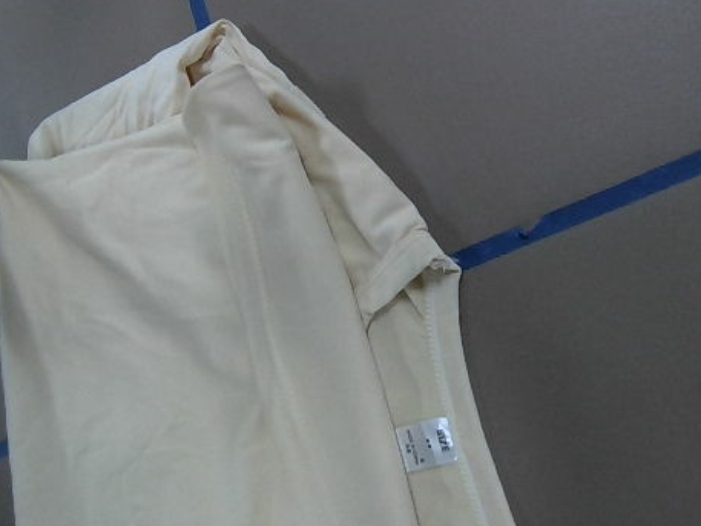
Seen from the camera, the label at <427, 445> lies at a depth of 32 centimeters.
